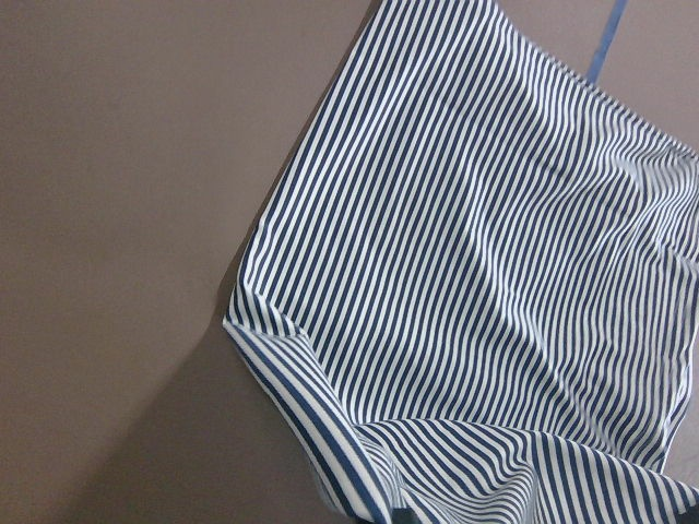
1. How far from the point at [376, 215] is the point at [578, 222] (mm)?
approx. 155 mm
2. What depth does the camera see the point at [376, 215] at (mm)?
approx. 325 mm
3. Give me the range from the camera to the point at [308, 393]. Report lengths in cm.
approx. 23.5 cm
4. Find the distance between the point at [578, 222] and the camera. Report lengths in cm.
approx. 36.8 cm
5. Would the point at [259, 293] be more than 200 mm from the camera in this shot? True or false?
true
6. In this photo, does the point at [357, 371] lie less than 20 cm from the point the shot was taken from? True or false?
false
